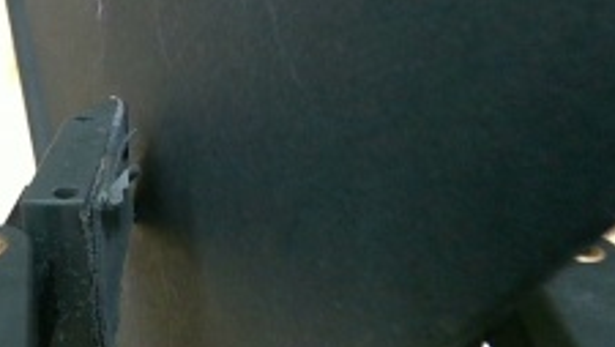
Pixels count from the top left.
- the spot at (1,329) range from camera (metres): 0.057
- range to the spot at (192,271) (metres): 0.100
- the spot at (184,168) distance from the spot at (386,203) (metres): 0.049
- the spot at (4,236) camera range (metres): 0.071
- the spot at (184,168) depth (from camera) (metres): 0.101
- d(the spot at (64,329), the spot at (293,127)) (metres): 0.043
